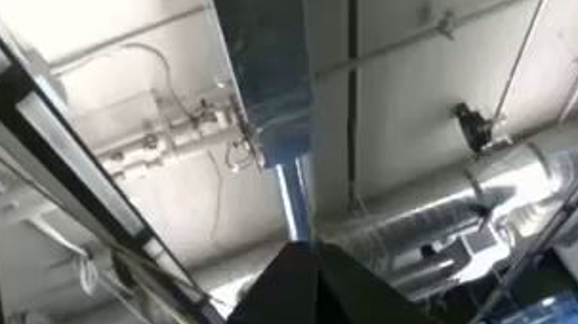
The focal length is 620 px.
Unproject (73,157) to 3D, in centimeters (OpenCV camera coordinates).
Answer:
(-70.7, -1.6, 198.9)

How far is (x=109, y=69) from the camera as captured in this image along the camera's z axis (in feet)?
8.56

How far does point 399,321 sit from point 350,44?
10.322ft

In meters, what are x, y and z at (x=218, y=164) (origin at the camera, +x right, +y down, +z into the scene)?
(-0.407, 0.016, 3.521)

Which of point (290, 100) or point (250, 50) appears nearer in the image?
point (250, 50)

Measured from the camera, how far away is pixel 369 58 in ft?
10.73

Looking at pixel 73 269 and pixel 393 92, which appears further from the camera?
pixel 73 269

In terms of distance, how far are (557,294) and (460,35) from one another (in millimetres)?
2896

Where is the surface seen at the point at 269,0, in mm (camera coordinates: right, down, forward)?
(-67, -549, 2101)

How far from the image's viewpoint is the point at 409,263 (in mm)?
5010

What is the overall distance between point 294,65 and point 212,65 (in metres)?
0.55

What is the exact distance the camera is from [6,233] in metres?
3.46

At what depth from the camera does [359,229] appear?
440.4 cm

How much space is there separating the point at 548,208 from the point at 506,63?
1.60m

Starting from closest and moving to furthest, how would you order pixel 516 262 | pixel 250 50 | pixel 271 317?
1. pixel 271 317
2. pixel 250 50
3. pixel 516 262

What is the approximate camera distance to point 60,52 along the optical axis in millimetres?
2425

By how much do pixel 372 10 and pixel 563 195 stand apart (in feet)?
8.29

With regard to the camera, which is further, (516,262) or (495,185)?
(516,262)

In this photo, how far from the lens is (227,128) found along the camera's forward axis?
10.446ft

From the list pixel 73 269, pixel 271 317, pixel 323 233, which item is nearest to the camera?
pixel 271 317

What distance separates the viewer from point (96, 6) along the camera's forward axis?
7.614 ft

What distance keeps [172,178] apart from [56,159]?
5.037 feet

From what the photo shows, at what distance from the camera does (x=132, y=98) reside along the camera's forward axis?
2801 mm
